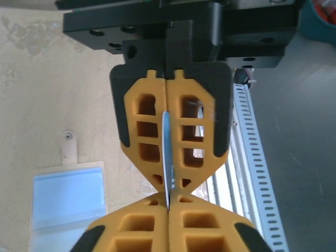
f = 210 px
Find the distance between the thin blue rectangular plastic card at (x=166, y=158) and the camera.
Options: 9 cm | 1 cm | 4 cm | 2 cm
9 cm

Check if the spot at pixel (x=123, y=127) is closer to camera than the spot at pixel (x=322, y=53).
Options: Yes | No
Yes

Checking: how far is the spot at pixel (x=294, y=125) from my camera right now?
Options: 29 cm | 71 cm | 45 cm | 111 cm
45 cm

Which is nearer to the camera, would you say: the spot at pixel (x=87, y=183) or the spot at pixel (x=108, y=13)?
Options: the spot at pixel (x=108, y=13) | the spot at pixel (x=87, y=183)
the spot at pixel (x=108, y=13)

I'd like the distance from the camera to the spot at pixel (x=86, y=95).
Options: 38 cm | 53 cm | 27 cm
38 cm

